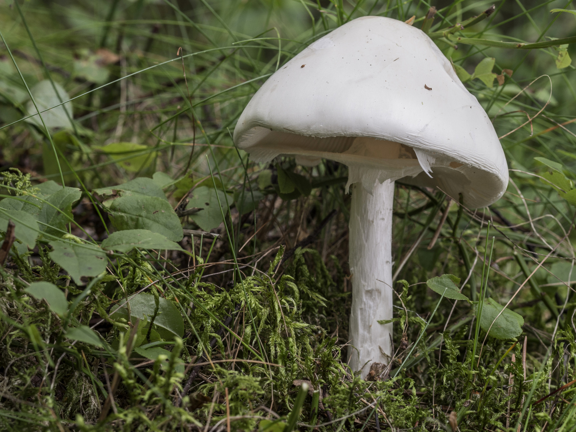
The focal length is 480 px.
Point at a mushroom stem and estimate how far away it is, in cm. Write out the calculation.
Location: (370, 275)
Endpoints: (363, 377), (377, 181)
Size in pixels = sqrt((377 - 363)^2 + (377 - 181)^2) = 196 px
Physical size ≈ 7.9 cm
Depth = focal length * physical size / size in pixels = 480 * 7.9 / 196 = 19.3 cm
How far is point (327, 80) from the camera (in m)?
0.155
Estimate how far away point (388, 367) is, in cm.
18.6
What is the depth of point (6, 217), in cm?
13.8
